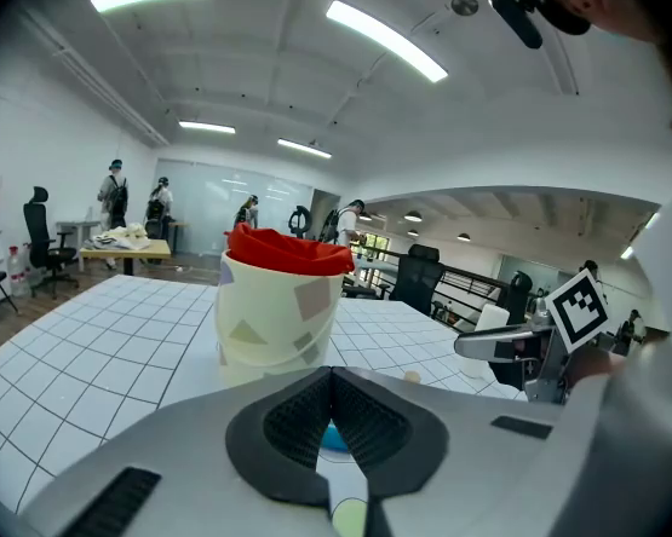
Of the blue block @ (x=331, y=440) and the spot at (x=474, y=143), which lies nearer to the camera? the blue block @ (x=331, y=440)
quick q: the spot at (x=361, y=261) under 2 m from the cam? no
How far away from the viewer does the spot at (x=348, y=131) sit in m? approx. 3.78 m
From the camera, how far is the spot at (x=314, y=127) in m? approx. 3.72 m
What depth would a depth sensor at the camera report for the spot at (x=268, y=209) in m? approx. 4.44 m
